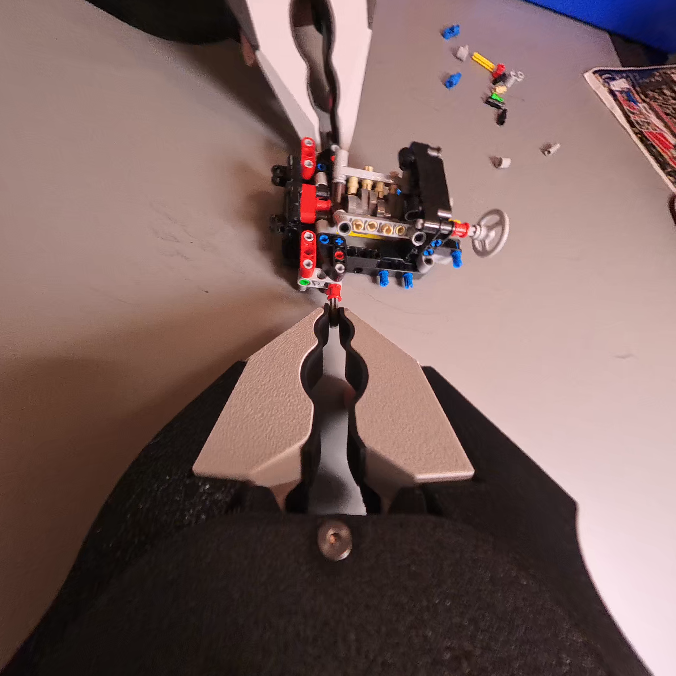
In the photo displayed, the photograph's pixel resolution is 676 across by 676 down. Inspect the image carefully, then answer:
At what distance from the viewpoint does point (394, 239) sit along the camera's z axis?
164 millimetres

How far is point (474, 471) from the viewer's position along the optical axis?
6.5 cm

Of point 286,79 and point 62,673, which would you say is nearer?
point 62,673

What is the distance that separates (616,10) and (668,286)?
340mm

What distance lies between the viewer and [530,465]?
0.216 ft

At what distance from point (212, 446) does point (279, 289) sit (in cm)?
11.0

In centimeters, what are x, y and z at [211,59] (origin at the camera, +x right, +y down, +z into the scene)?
(-9.0, -19.7, 20.5)

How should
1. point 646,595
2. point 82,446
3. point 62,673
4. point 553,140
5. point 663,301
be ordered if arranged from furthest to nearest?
point 553,140, point 663,301, point 646,595, point 82,446, point 62,673

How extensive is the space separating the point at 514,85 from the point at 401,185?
234 mm

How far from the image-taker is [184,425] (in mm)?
74

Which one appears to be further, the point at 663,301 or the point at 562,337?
the point at 663,301

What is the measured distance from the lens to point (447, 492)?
61 millimetres

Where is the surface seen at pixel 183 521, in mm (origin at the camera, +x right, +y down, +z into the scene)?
(-29, 35, 56)

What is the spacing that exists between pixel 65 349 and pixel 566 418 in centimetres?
27.2

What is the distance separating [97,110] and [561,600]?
284 millimetres

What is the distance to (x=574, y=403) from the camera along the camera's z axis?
7.20 inches

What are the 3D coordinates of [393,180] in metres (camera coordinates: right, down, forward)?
(0.030, -0.086, 0.158)

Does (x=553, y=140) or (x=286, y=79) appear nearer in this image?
(x=286, y=79)

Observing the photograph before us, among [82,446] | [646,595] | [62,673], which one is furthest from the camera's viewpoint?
[646,595]

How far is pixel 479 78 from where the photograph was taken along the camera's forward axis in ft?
0.87

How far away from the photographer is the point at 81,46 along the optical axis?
0.18m

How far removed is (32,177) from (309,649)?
234 millimetres

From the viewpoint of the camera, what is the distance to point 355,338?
0.358 ft
